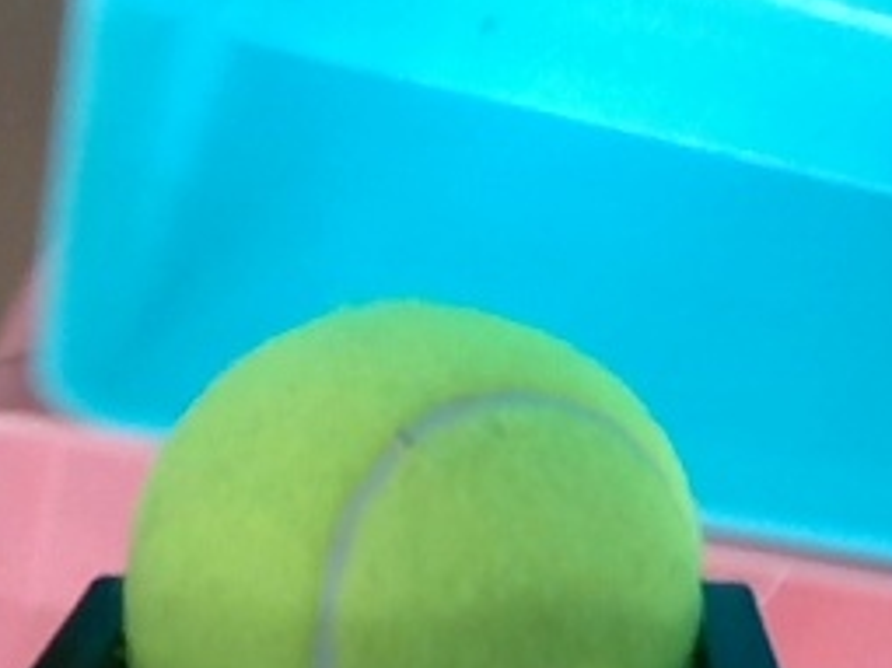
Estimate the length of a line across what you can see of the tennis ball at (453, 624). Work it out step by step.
Physical size: about 5.9 cm
Edge pixels: (124, 624), (697, 624)
Apparent size = 697 - 124 = 573 px
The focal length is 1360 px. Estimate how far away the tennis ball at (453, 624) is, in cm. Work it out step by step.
Depth = focal length * physical size / apparent size = 1360 * 5.9 / 573 = 14.0 cm
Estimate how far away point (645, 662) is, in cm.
13.6
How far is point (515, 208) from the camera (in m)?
0.290
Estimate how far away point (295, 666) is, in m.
0.129
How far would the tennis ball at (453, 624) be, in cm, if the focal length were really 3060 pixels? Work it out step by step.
Depth = focal length * physical size / apparent size = 3060 * 5.9 / 573 = 31.5 cm
